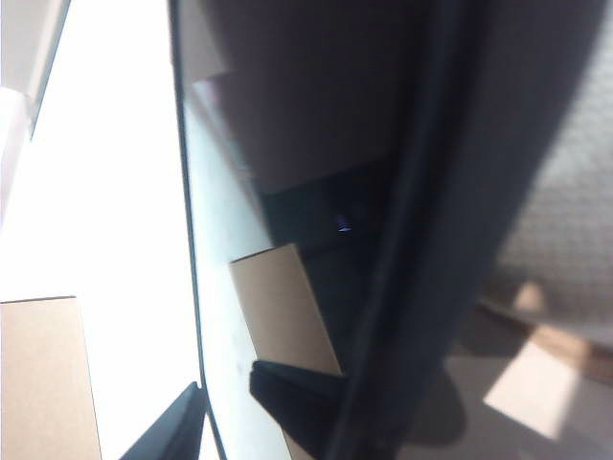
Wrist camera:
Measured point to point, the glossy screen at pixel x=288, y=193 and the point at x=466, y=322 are 80mm apart.
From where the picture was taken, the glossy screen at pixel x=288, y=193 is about 163mm away.
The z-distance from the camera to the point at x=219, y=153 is 200mm.
